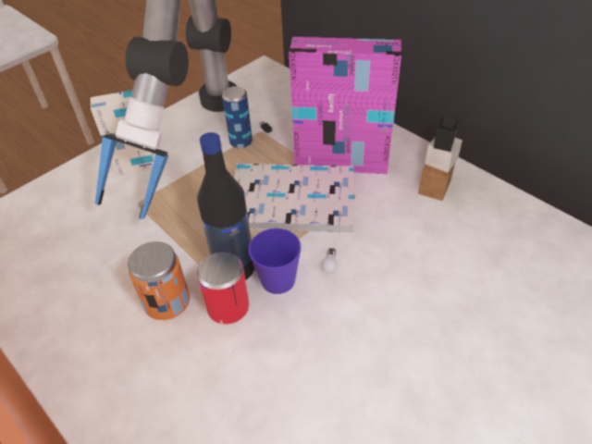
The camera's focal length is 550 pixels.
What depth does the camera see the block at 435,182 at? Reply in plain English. Its depth is about 1083 millimetres.
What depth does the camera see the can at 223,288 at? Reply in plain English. Its depth is about 852 millimetres.
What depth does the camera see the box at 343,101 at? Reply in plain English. Its depth is about 1045 millimetres.
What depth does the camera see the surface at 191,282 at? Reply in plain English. Its depth is about 994 millimetres.
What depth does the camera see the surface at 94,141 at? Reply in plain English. Its depth is about 2260 millimetres.
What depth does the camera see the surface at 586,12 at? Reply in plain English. Its depth is about 924 millimetres.
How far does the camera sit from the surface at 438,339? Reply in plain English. It's 898 millimetres away.
